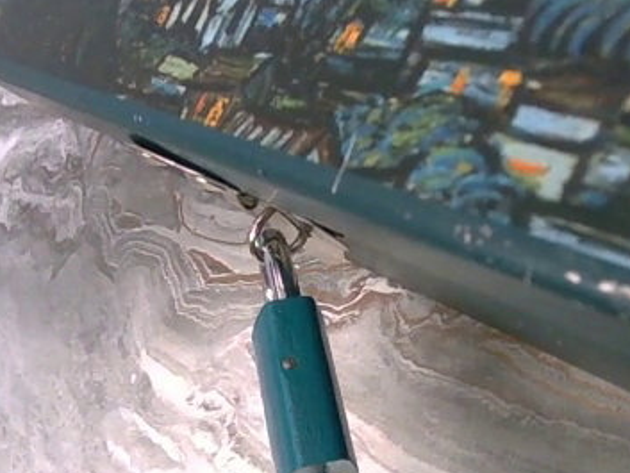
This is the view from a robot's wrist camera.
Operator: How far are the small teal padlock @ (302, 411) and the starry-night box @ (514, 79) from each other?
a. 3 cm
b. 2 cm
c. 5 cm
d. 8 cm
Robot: c. 5 cm
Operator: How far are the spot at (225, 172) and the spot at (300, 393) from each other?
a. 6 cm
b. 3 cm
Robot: b. 3 cm
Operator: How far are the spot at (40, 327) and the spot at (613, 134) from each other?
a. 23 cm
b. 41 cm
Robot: a. 23 cm
